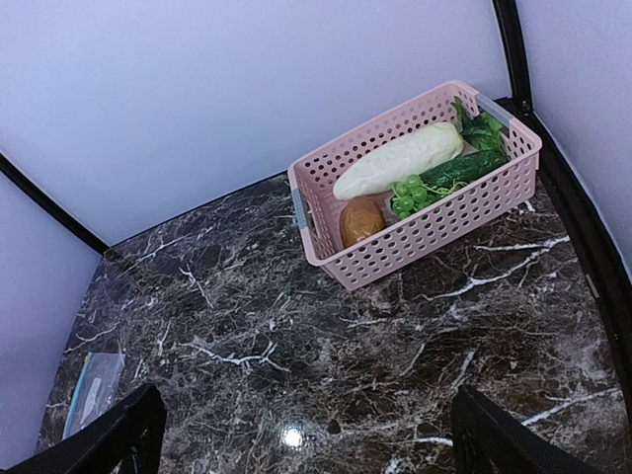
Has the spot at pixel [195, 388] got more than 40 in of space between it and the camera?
Nope.

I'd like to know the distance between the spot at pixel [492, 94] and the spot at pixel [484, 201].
Approximately 12.0 in.

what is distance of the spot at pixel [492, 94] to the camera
Approximately 19.9 in.

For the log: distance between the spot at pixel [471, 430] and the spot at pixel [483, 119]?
Approximately 16.7 in.

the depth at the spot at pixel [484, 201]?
Approximately 13.4 in.

